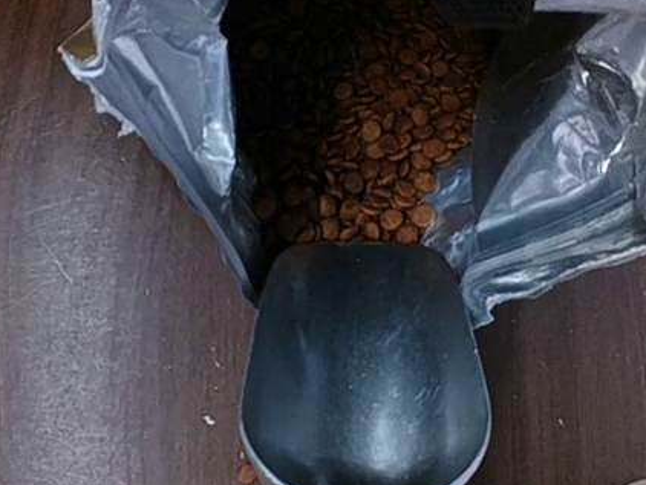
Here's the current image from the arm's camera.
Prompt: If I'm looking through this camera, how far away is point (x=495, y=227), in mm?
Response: roughly 130 mm

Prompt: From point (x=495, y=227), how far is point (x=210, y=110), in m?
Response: roughly 0.077 m

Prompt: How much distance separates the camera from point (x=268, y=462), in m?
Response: roughly 0.099 m

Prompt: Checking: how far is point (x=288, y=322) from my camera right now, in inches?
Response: roughly 4.7 in

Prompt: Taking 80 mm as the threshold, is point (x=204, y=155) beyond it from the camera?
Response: yes

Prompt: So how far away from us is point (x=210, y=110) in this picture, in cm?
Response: roughly 11.7 cm

